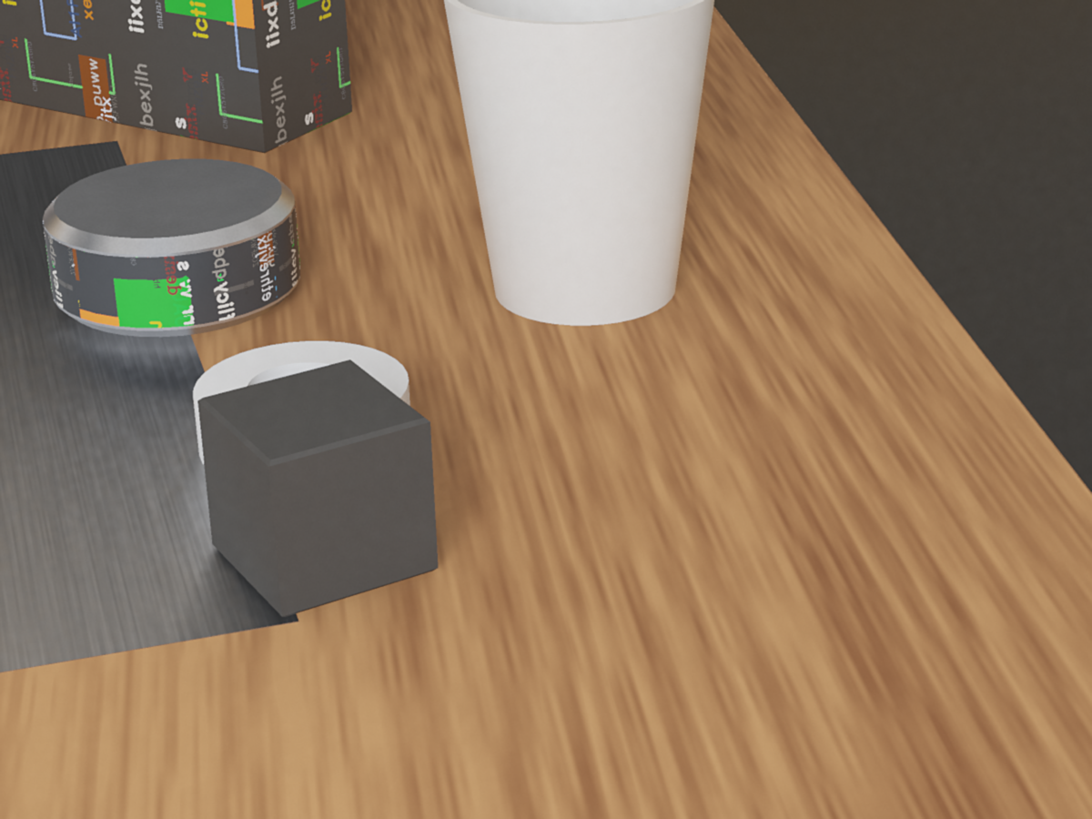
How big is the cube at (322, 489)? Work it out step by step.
Real size ~ 6.3 cm
Opposite edges: (293, 374), (350, 596)
Apparent size = sqrt((350 - 293)**2 + (596 - 374)**2) = 229 px
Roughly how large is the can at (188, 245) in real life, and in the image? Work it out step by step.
Real size ~ 8.3 cm
Opposite edges: (48, 260), (296, 235)
Apparent size = sqrt((296 - 48)**2 + (260 - 235)**2) = 249 px
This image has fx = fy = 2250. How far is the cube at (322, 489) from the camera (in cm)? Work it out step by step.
Distance from the camera = focal length * real size / apparent size = 2250 * 6.3 / 229 = 61.9 cm
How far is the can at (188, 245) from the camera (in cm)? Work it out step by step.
Distance from the camera = focal length * real size / apparent size = 2250 * 8.3 / 249 = 75.0 cm
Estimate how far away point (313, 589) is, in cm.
58.0
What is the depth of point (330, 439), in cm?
57.0
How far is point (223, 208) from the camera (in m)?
0.751
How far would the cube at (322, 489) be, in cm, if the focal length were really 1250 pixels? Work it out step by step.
Distance from the camera = focal length * real size / apparent size = 1250 * 6.3 / 229 = 34.4 cm
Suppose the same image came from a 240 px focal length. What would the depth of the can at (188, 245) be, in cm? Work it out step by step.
Distance from the camera = focal length * real size / apparent size = 240 * 8.3 / 249 = 8.0 cm
